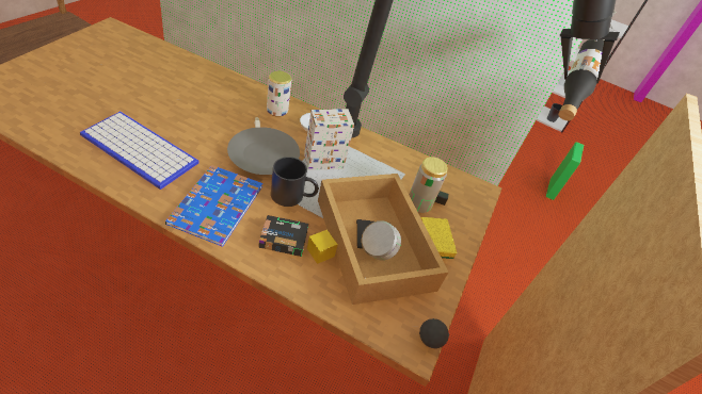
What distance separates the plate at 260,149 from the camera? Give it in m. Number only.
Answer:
1.26
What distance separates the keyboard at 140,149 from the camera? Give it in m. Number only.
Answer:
1.16
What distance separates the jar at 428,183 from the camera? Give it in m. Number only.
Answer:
1.13
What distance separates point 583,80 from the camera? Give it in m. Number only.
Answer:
1.02
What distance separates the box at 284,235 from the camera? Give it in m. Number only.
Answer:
1.04
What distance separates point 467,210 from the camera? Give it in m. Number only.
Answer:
1.25
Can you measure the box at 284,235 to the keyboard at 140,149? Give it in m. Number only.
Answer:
0.46
